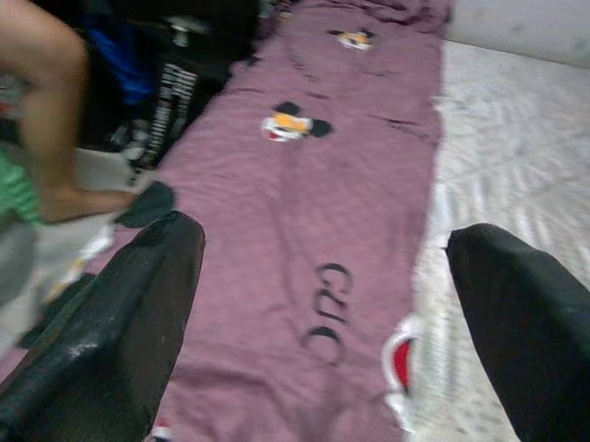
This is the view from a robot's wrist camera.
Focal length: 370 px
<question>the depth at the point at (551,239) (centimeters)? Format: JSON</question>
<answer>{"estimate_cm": 60.0}</answer>
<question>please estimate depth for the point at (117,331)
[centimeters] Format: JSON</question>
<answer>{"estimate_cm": 5.8}</answer>
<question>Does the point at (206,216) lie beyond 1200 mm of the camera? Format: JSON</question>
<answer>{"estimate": false}</answer>
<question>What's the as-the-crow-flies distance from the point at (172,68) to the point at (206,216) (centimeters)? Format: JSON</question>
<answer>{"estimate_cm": 67.0}</answer>
